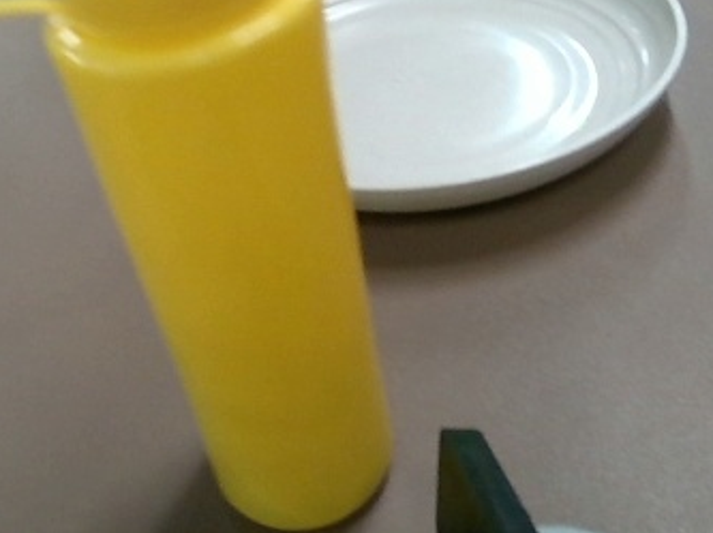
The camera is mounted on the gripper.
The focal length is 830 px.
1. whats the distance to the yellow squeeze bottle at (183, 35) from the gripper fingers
84 mm
